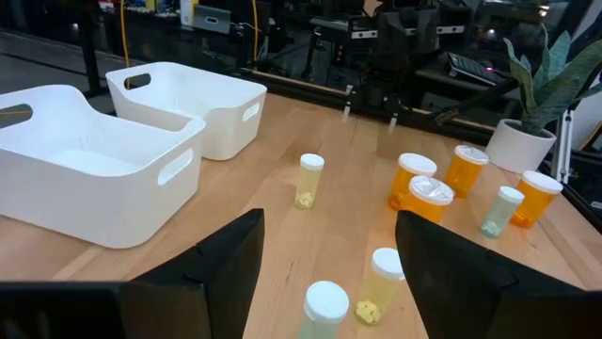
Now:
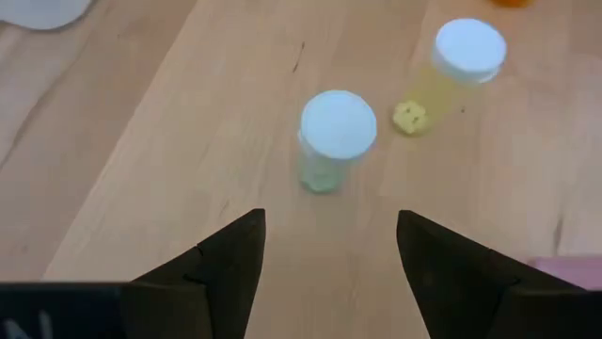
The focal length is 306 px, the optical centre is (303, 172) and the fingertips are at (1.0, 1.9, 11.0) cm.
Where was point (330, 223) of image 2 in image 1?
out of view
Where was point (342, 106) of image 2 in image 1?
[329, 288]
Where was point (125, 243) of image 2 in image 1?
out of view
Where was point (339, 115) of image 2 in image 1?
[327, 293]
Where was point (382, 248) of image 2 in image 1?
out of view
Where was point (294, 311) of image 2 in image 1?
out of view
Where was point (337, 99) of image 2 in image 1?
[325, 284]
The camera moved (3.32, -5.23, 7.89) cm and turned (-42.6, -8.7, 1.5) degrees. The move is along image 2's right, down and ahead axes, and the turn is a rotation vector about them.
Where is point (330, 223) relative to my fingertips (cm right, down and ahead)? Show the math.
In image 1: out of view, so can't triangulate
Estimated depth ≈ 15.6 cm
Right of the camera = (x - centre x) * depth / focal length = (330 - 303) * 15.6 / 306 = 1.4 cm
Down from the camera = (y - centre y) * depth / focal length = (223 - 172) * 15.6 / 306 = 2.6 cm
Offset = (right, down, depth) - fingertips = (1.4, 2.6, 15.6) - (1.0, 1.9, 11.0) = (0.4, 0.7, 4.6) cm
Between the fingers? no
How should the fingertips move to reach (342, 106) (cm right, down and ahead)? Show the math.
In image 1: (329, 288)
Lens distortion: small
Without the rotation = (329, 288) rotated by (42.6, 8.7, -1.5) degrees = (379, 47)
Parallax in y = 47 - 106 = -59 px
Pixels from centre = 47 - 172 = -125 px
Depth = (focal length * move down - pixels from centre * move ahead) / parallax = (306 * (-5.23) - (-125) * 7.89) / (-59) = (-1600.38 - (-986.25)) / (-59) = -614.13 / (-59) = 10.4 cm
Right of the camera = (x - centre x) * depth / focal length = (342 - 303) * 10.4 / 306 = 1.3 cm
Down from the camera = (y - centre y) * depth / focal length = (106 - 172) * 10.4 / 306 = -2.2 cm
Offset = (right, down, depth) - fingertips = (1.3, -2.2, 10.4) - (1.0, 1.9, 11.0) = (0.3, -4.1, -0.6) cm
Between the fingers? no
